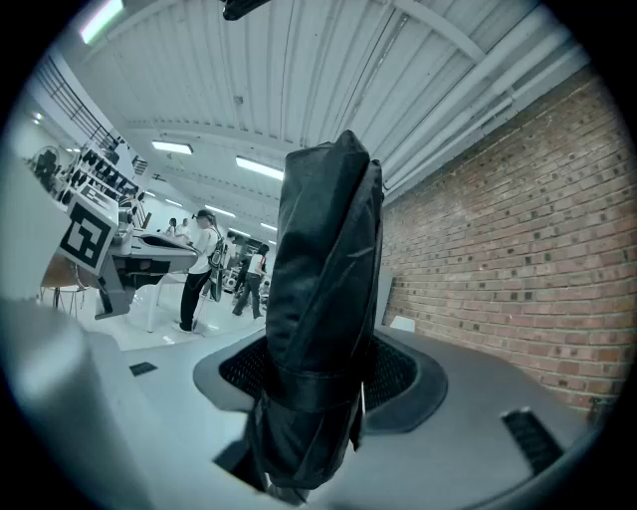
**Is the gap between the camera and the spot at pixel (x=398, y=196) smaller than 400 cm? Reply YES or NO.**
YES.

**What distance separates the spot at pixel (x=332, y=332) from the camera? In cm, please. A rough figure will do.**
About 7 cm.

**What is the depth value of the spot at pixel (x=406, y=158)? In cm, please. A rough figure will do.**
About 122 cm.

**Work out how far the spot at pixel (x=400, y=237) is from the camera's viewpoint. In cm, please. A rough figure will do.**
About 148 cm.

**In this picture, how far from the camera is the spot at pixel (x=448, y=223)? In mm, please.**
About 922 mm.

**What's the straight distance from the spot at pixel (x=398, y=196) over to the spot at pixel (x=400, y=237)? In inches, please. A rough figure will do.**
About 24 in.

